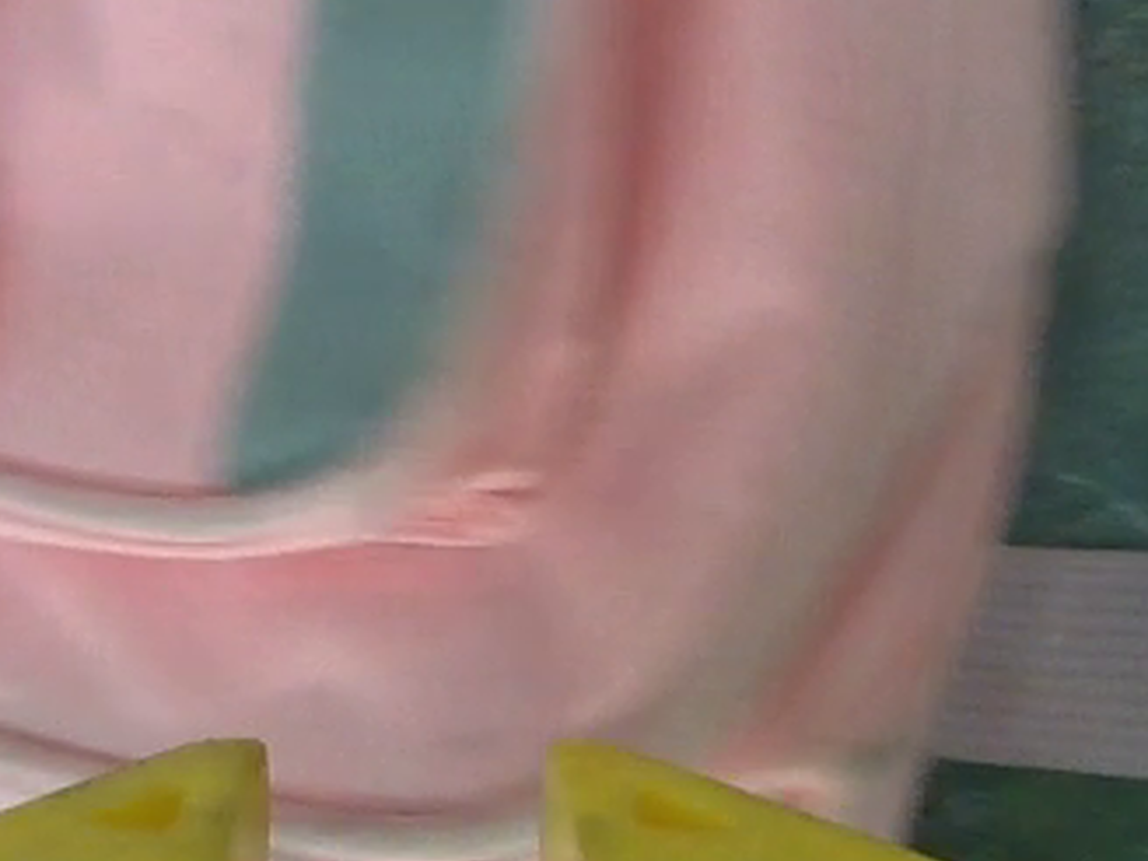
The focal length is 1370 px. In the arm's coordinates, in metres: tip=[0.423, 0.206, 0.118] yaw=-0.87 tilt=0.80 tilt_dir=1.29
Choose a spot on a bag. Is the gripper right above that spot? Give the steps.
Bag: at (169, 103)
Spot straight below the gripper: (633, 735)
Gap right in the picture ≈ -0.045 m
Gap up in the picture ≈ 0.066 m
Picture right, in the arm's axes = (cos(yaw), sin(yaw)) = (cos(-0.87), sin(-0.87)) = (0.645, -0.764)
Picture up, in the arm's axes = (-sin(yaw), cos(yaw)) = (0.764, 0.645)
Move = gap right · picture right + gap up · picture up = -0.045 · (0.645, -0.764) + 0.066 · (0.764, 0.645) = (0.021, 0.077) m
Target = tip + move = (0.423, 0.206) + (0.021, 0.077) = (0.444, 0.283) m
Length of the move = √(0.021² + 0.077²) = 0.080 m
Lined up (within 0.02 m)? 0.080 ≥ 0.02, so no
